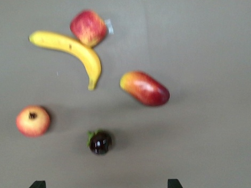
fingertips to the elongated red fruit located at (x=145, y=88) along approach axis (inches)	12
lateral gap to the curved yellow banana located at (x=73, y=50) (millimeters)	left by 100
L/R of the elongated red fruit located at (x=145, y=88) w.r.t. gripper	right
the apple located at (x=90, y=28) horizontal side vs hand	left
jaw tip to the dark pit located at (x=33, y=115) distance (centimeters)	37
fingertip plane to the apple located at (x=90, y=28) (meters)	0.29
